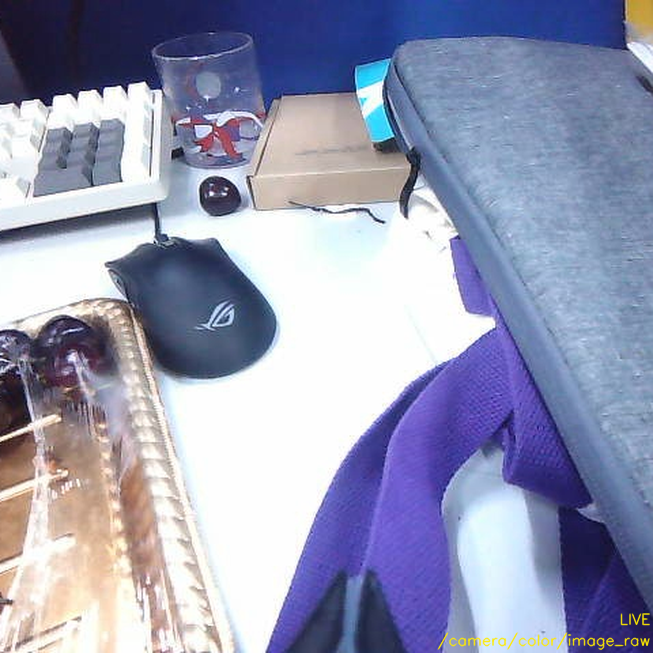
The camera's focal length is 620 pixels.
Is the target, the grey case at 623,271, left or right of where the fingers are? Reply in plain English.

Going by the photo, right.

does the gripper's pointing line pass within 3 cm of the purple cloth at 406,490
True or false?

False

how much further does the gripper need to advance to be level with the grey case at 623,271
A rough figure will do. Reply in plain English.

That'd be 14 cm.

